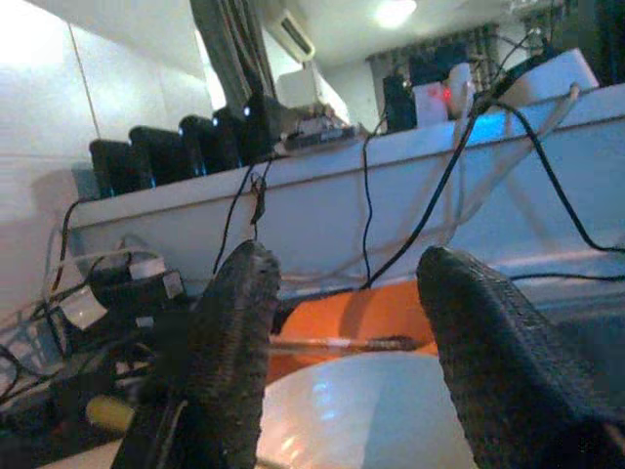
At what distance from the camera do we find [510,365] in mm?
62

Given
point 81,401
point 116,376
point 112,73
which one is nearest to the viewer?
point 81,401

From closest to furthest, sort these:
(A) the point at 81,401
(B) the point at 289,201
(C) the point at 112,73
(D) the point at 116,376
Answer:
(A) the point at 81,401 < (D) the point at 116,376 < (B) the point at 289,201 < (C) the point at 112,73

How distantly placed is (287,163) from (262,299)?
493 millimetres

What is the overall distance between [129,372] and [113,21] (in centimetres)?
79.1

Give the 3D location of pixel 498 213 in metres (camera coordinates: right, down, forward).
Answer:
(0.240, -0.027, 0.513)

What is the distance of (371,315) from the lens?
17.63 inches

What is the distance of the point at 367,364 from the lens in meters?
0.269

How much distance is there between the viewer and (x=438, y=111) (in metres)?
0.552

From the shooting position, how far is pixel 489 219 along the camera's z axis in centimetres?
51.7

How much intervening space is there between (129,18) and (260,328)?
109.4 centimetres

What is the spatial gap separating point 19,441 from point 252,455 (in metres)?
0.414

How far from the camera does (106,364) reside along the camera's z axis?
412 millimetres

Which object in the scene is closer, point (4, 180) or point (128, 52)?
point (4, 180)

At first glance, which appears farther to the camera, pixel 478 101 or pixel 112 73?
pixel 112 73

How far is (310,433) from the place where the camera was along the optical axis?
252mm

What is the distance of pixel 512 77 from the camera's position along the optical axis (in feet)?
1.610

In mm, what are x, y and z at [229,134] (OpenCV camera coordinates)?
(-138, -161, 637)

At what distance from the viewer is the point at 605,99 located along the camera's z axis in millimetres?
452

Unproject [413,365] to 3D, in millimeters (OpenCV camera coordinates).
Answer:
(64, 85, 253)

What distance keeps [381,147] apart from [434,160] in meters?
0.071

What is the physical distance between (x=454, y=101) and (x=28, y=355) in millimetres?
715

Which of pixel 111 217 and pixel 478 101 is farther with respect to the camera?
pixel 111 217
